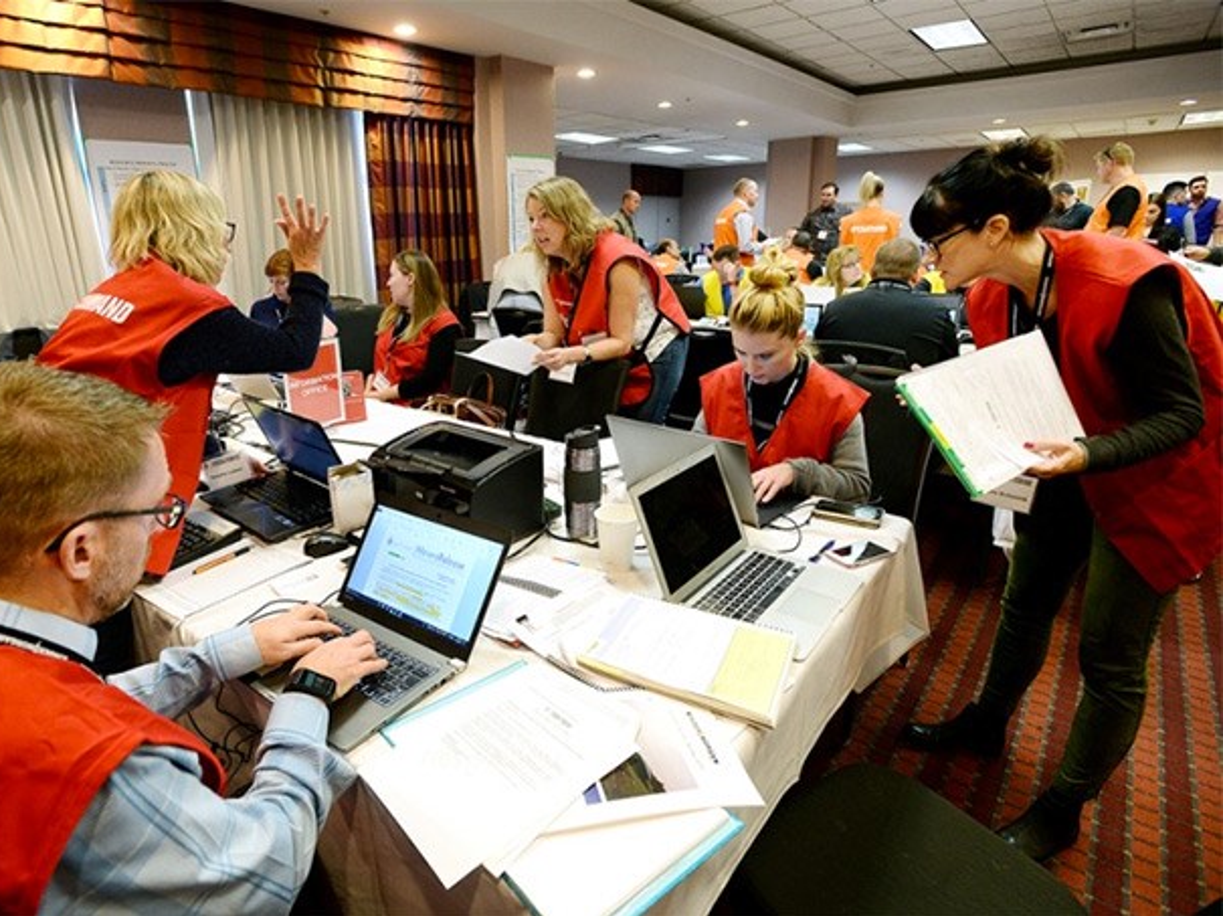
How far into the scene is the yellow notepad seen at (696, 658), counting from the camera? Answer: Roughly 96.3 cm from the viewpoint.
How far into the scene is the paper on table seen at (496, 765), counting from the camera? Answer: Roughly 83.8 cm from the viewpoint.
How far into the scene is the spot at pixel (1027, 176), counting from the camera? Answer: Roughly 107.9 cm from the viewpoint.
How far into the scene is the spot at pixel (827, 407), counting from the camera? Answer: Roughly 142.5 cm from the viewpoint.
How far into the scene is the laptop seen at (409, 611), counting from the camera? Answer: Roughly 105.0 cm from the viewpoint.
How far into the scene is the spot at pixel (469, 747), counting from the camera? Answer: Roughly 86.1 cm from the viewpoint.
